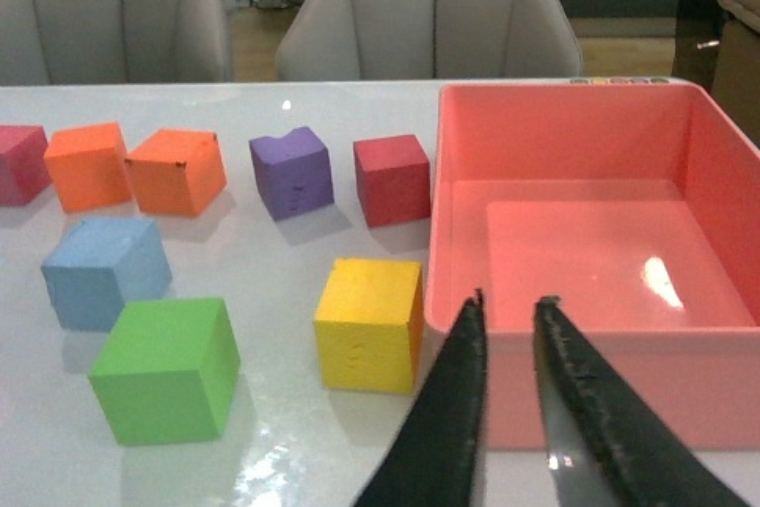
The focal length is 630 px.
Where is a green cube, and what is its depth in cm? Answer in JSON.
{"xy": [165, 371], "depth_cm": 35.1}
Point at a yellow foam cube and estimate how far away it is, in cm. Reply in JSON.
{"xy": [371, 316], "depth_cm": 38.4}
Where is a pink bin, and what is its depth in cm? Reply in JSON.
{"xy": [622, 201], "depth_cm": 60.1}
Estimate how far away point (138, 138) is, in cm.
74.7
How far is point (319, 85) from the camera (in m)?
0.885
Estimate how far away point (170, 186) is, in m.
0.577
